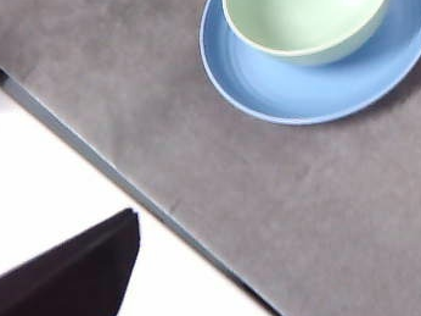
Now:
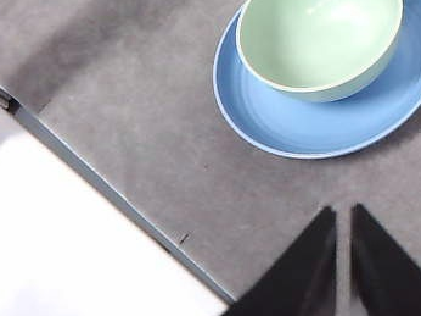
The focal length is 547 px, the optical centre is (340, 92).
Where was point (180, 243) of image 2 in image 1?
[171, 210]
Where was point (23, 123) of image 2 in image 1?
[11, 94]
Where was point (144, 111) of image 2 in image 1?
[130, 78]
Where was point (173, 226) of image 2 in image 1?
[163, 194]
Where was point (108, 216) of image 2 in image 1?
[98, 184]
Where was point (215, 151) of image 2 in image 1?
[204, 118]
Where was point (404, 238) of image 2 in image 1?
[396, 202]
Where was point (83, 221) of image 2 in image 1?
[72, 189]
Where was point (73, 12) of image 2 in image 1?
out of view
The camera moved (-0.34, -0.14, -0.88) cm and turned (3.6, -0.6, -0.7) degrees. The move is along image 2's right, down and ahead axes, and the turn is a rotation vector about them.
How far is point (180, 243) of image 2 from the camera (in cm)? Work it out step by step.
In image 1: (171, 210)
Lens distortion: small
Corrected for the turn = (171, 210) rotated by (-3.6, 0.6, 0.7) degrees = (173, 244)
Shift in x = 173 − 180 = -7 px, too small to triangulate
Estimated depth ≈ 42.4 cm
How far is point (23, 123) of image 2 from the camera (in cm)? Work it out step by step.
In image 1: (11, 94)
Lens distortion: small
Corrected for the turn = (11, 94) rotated by (-3.6, 0.6, 0.7) degrees = (18, 124)
Shift in x = 18 − 23 = -5 px, too small to triangulate
Estimated depth ≈ 53.0 cm
